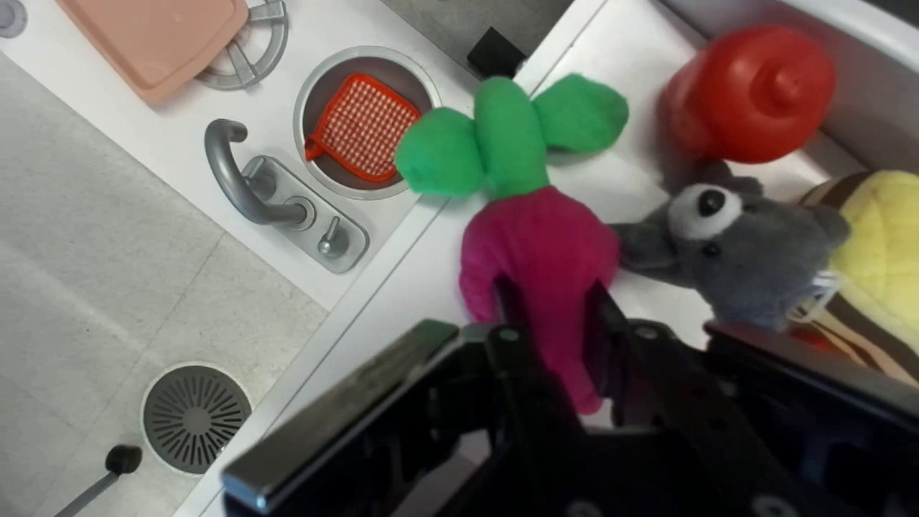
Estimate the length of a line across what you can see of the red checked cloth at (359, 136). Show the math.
Actual size: about 10.6 cm
Edges: (346, 168), (382, 83)
Apparent size = sqrt((382 - 346)^2 + (168 - 83)^2) = 92 px
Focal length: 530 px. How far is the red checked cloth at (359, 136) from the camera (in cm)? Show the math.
Depth = focal length * actual size / apparent size = 530 * 10.6 / 92 = 61.1 cm
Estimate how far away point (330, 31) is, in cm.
57.1
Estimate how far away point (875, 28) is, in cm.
14.6
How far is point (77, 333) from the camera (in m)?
1.085
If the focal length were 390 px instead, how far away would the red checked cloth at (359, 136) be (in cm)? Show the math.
Depth = focal length * actual size / apparent size = 390 * 10.6 / 92 = 44.9 cm
